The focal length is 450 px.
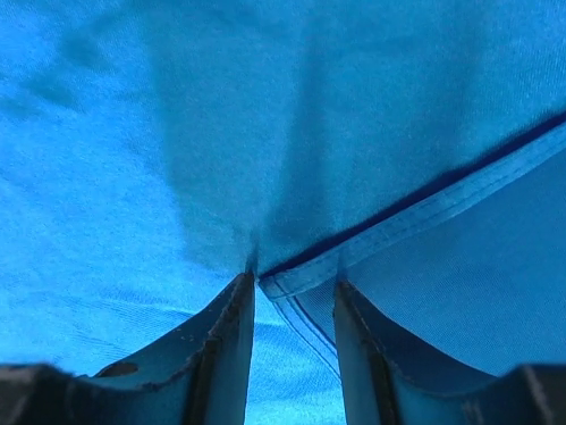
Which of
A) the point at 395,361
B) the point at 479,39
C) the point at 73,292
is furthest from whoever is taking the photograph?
the point at 73,292

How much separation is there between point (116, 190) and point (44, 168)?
2.3 cm

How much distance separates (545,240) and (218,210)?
0.100 m

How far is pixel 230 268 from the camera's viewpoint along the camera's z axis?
0.151 metres

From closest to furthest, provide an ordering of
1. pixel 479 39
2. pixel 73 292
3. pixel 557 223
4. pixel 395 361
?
1. pixel 395 361
2. pixel 479 39
3. pixel 557 223
4. pixel 73 292

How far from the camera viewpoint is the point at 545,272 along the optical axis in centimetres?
13.6

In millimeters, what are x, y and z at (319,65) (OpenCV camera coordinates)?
(9, -37, 114)

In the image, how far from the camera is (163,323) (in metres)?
0.169

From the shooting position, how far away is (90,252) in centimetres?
15.5

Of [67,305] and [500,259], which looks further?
[67,305]

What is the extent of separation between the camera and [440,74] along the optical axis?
0.111 m

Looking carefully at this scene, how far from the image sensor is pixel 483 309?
14.6cm

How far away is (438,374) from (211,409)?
0.042 meters

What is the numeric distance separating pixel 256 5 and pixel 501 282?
0.110m

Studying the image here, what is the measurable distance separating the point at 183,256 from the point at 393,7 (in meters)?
0.098

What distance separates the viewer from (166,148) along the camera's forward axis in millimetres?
131

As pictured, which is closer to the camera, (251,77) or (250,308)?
(251,77)

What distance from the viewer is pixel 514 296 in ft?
0.466

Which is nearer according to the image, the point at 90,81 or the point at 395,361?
the point at 395,361

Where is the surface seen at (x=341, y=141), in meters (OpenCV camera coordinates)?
(0.016, -0.019, 0.123)

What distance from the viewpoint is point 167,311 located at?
166 millimetres

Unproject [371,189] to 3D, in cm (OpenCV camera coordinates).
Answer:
(2.6, -0.7, 12.9)

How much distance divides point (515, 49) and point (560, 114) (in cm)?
2.2
